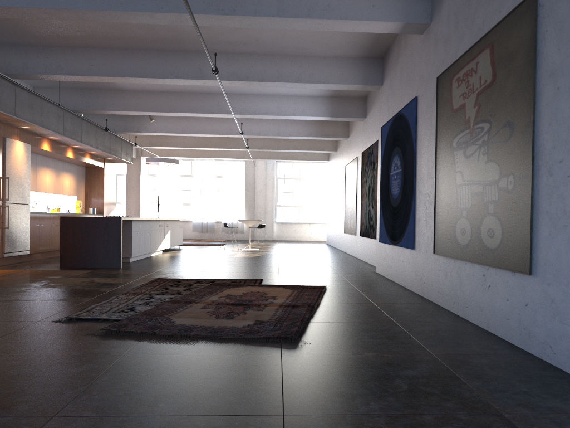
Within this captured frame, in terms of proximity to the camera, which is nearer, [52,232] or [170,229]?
[52,232]

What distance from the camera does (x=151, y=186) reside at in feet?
75.6

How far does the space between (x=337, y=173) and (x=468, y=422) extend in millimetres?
15592

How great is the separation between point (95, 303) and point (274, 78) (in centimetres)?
529

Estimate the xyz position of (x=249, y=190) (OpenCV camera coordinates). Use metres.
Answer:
(-2.65, -1.59, 23.19)

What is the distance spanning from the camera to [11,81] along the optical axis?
8.49 metres

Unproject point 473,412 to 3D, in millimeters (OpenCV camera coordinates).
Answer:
(852, 951, 2505)

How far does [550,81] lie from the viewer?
3.46 metres

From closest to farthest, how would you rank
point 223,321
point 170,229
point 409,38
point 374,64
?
point 223,321, point 409,38, point 374,64, point 170,229

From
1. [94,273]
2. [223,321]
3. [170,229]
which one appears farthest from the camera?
[170,229]

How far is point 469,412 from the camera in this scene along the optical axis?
250 cm

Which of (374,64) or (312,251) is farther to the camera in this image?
(312,251)

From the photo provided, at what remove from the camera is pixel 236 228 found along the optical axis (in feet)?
75.5

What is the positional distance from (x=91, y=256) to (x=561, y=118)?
27.9 ft

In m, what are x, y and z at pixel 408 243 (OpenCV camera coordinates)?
(1.47, 0.27, 7.06)

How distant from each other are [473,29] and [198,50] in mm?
5492

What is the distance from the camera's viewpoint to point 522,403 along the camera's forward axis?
8.64 feet

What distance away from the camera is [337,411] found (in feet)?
8.17

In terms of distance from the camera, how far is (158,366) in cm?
319

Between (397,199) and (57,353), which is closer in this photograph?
(57,353)

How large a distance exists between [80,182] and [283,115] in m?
6.67

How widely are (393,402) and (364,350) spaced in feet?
3.44

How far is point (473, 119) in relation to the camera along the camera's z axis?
188 inches
